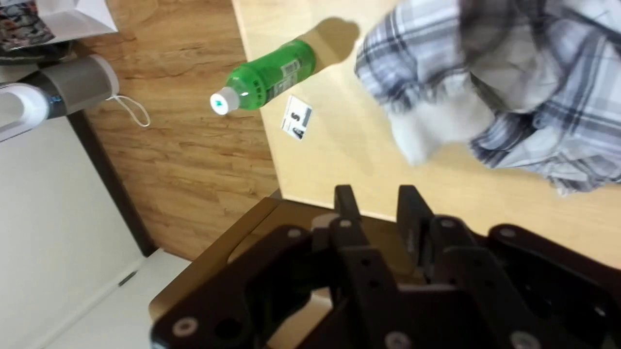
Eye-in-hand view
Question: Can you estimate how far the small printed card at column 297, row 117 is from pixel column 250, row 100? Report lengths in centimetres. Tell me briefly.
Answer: Approximately 20.5 cm.

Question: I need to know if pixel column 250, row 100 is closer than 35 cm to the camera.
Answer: No

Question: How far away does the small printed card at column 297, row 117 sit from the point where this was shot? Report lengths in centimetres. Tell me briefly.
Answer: Around 69.6 cm.

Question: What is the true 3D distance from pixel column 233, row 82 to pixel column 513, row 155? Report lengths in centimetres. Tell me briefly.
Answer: Approximately 36.1 cm.

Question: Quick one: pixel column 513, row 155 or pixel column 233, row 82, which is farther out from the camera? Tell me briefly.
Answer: I think pixel column 233, row 82.

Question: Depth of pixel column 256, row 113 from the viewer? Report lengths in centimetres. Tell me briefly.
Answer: It's roughly 141.3 cm from the lens.

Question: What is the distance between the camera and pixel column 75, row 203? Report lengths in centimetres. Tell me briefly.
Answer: Roughly 218.4 cm.

